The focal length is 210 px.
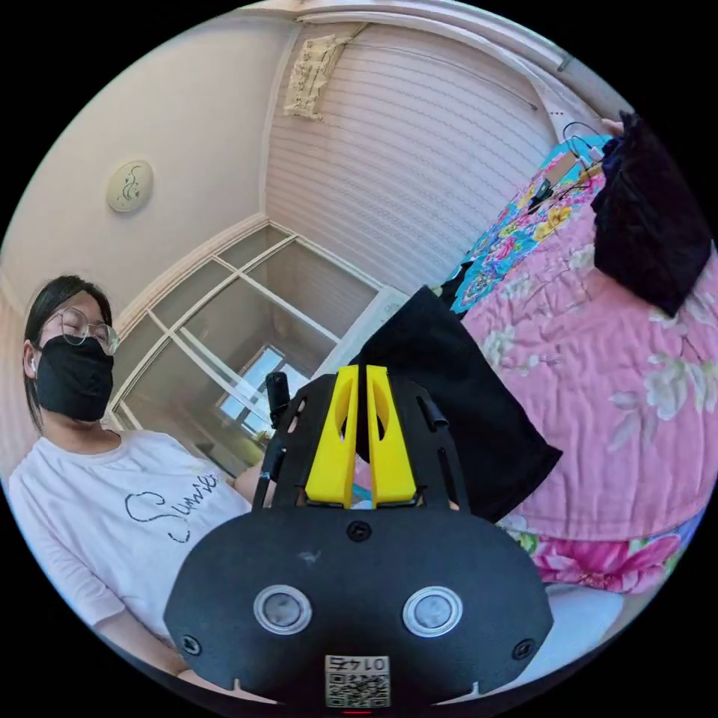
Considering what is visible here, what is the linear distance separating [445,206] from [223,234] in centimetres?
314.7

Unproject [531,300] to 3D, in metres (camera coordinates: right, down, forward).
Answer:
(0.618, -0.233, 0.577)

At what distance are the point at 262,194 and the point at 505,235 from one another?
3505mm

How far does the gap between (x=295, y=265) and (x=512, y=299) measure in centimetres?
301.6

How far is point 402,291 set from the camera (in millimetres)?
2987

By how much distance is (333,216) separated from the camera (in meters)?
2.502

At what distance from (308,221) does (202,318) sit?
2085 millimetres

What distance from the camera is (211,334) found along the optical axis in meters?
2.204

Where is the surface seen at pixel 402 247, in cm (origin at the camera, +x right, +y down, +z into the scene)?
(56.3, -153.7, 246.1)

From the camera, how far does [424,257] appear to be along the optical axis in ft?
7.950

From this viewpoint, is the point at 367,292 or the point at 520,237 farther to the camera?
the point at 367,292

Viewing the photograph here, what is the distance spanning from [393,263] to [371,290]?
0.576 m

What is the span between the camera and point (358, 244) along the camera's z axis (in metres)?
2.689

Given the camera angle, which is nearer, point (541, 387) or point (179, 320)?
point (541, 387)

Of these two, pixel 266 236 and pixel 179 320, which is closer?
pixel 179 320

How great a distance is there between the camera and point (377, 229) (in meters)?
2.404

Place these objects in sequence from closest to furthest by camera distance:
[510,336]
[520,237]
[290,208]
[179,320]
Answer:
1. [510,336]
2. [520,237]
3. [179,320]
4. [290,208]

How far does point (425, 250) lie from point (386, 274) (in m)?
0.728

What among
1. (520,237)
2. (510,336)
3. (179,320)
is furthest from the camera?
(179,320)

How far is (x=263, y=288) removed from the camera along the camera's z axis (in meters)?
2.541

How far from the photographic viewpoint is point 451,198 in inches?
66.86

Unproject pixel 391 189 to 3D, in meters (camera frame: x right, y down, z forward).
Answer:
(0.378, -2.041, 1.911)

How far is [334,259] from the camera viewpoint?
2.985 m
